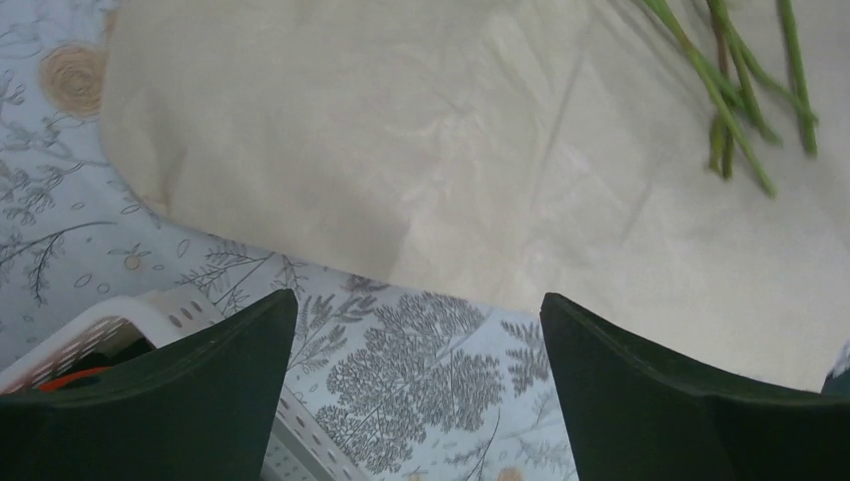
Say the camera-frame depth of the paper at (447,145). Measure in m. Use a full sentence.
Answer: The paper at (447,145) has a depth from the camera of 0.244 meters.
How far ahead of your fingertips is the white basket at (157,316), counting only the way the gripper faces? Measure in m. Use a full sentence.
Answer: To be level with the white basket at (157,316), the gripper must still advance 0.008 meters.
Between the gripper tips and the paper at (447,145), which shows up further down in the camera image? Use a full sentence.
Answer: The gripper tips are further down in the camera image.
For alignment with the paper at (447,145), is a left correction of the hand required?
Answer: No
